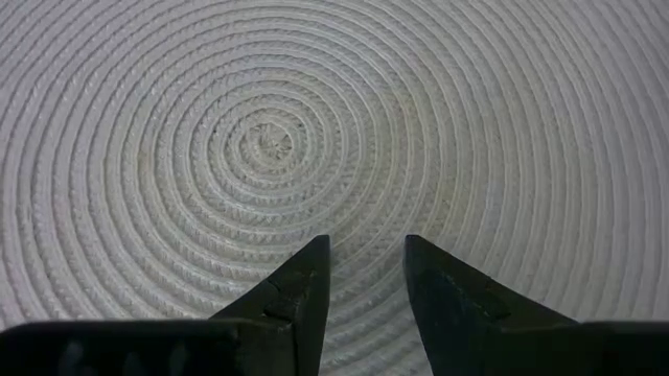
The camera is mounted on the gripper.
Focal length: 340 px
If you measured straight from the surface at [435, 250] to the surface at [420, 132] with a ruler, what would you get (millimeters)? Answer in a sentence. I'd say 41 mm.
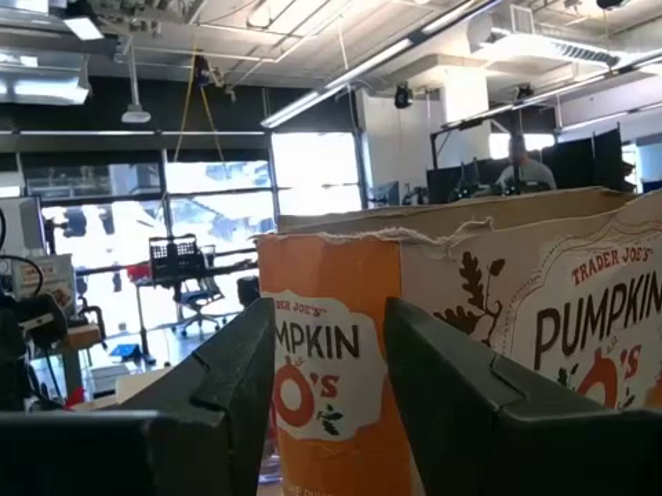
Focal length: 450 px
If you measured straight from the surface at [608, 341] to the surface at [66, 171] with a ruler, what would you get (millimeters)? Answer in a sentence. I'd say 4652 mm.
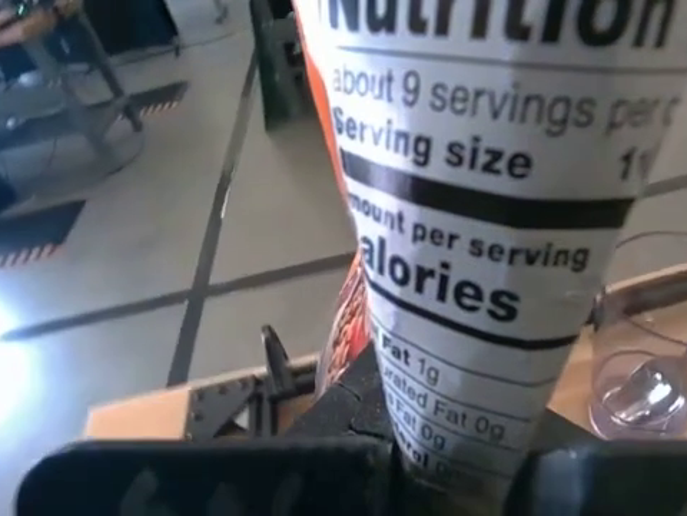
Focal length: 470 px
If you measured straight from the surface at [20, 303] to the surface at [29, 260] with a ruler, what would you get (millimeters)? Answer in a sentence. I'd say 344 mm.
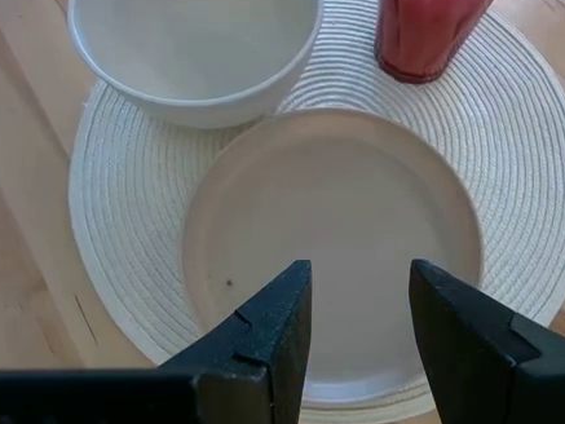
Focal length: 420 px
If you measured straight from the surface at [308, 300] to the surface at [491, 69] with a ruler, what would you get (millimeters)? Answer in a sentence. I'd say 305 mm.
